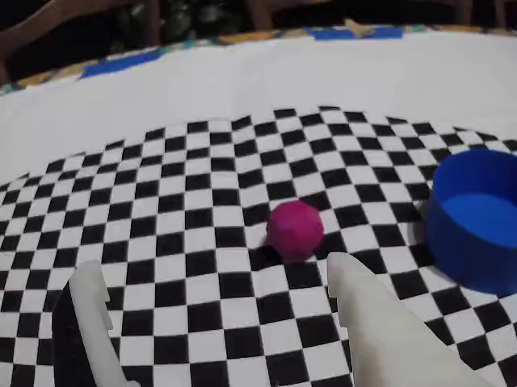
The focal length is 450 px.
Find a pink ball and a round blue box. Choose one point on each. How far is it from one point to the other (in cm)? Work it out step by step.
Pink ball: at (295, 226), depth ≈ 24.9 cm
Round blue box: at (467, 189), depth ≈ 30.7 cm
Difference across the image ≈ 13.1 cm
Depth difference = 30.7 − 24.9 = 5.8 cm
Distance = √(difference across the image² + depth difference²) = √(13.1² + 5.8²) = 14.3 cm
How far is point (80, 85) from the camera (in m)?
0.50
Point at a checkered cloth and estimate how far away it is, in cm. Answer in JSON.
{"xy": [171, 205], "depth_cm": 30.8}
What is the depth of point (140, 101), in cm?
43.9
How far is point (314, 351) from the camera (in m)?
0.22
